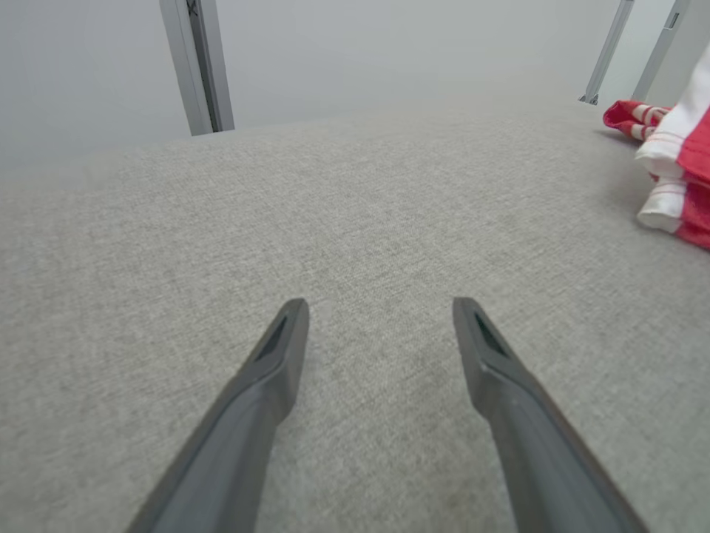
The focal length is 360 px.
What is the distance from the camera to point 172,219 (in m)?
0.170

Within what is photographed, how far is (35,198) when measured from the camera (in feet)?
0.622

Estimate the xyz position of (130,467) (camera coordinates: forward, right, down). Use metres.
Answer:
(0.088, -0.054, 0.048)

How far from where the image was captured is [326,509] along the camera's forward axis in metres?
0.081

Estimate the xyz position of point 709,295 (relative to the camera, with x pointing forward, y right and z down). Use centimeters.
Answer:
(14.1, 15.6, 1.2)

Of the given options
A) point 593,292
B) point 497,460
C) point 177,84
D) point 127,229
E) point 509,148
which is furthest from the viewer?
point 177,84

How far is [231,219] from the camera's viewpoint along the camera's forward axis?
0.170 m

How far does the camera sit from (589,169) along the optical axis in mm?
233

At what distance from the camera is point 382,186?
19.9 centimetres

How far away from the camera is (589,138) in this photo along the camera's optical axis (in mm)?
287

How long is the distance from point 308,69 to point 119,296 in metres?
0.559

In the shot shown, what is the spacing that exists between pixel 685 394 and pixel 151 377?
0.547 feet

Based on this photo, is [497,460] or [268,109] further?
[268,109]

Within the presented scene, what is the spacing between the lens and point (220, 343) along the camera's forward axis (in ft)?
0.379

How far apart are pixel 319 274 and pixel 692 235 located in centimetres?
18.9

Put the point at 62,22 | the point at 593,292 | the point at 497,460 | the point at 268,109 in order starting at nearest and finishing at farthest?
the point at 497,460 → the point at 593,292 → the point at 62,22 → the point at 268,109

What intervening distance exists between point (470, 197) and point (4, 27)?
517 millimetres

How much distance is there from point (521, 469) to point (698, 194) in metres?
0.187

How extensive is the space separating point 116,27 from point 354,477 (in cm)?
55.9

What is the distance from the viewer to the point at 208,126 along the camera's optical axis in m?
0.563

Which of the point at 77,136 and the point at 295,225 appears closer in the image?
the point at 295,225

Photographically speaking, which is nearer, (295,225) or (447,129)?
(295,225)

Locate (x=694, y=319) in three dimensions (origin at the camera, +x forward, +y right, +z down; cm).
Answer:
(13.0, 13.6, 2.1)
